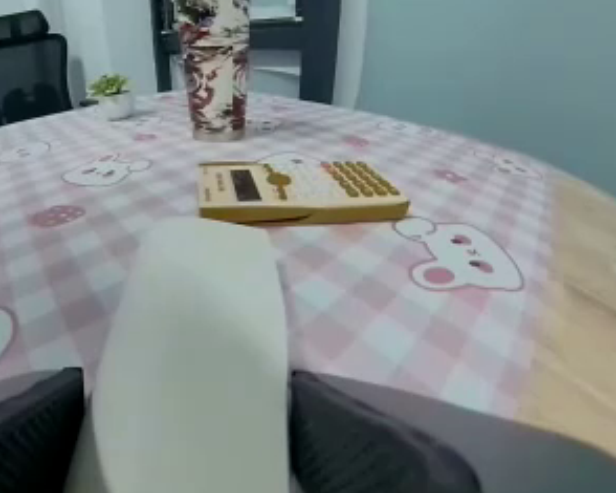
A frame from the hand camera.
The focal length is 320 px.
Prompt: depth check: the white roll near column 179, row 370 beyond the surface at column 260, row 242? Reply YES or NO.
Response: NO

Prompt: I want the one farther from the camera, the surface at column 359, row 124 or the surface at column 277, row 200.
Response: surface at column 359, row 124

Prompt: For the log: distance between the white roll near column 179, row 370 and the surface at column 359, row 124? Give it in millimetres. Digits only.
Response: 449

Prompt: distance camera the surface at column 216, row 254
Give it in millimetres. Digits only.
Response: 118

Prompt: From the camera, how far is the surface at column 252, row 273? Give it in millimetres. Digits only.
Response: 119

